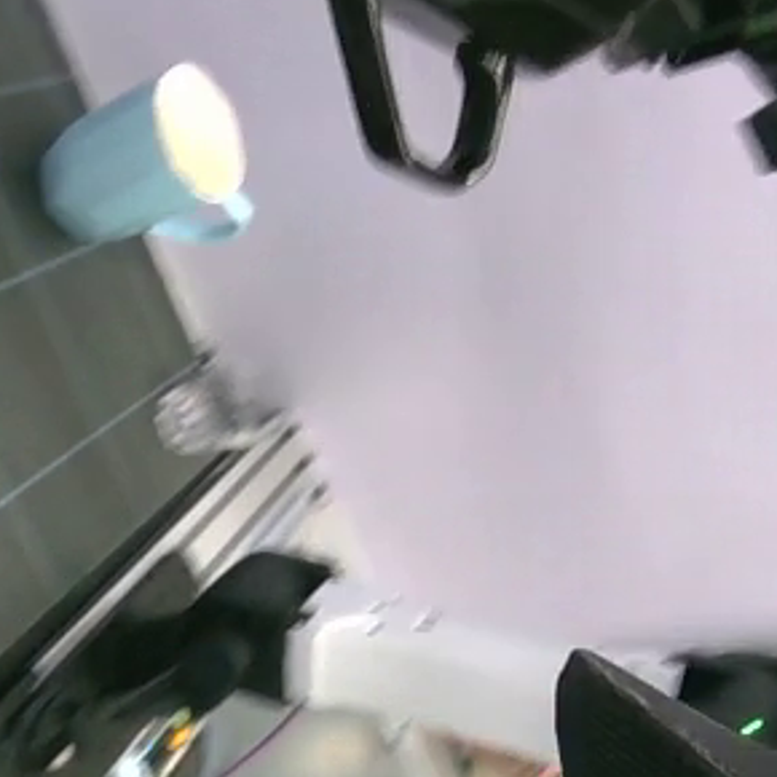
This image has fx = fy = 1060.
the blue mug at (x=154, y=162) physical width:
8.4 cm
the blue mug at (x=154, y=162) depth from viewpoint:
62.2 cm
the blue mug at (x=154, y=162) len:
12.8 cm
